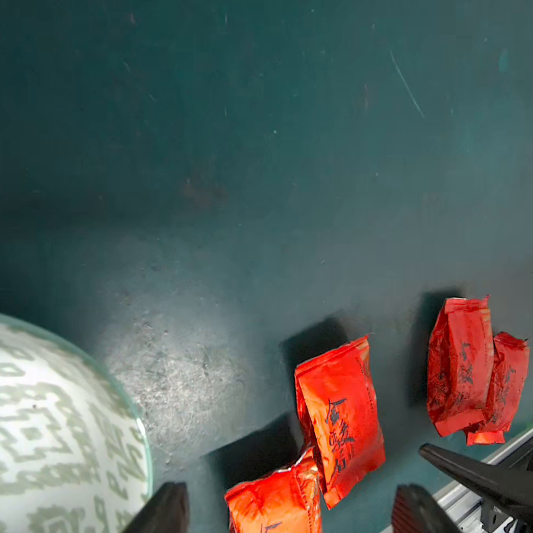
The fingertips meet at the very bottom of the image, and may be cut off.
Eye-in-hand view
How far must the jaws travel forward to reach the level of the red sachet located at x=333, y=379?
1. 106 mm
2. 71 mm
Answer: 1. 106 mm
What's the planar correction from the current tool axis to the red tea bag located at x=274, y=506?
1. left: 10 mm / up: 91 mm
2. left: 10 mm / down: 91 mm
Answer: 2. left: 10 mm / down: 91 mm
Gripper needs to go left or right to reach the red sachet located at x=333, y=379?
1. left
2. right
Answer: 2. right
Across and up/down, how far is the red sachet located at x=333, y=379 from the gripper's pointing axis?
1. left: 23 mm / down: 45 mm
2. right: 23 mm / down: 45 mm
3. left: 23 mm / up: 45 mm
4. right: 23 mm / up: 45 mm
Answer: 2. right: 23 mm / down: 45 mm
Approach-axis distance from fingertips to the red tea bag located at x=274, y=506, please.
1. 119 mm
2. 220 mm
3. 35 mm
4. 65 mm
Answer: 4. 65 mm
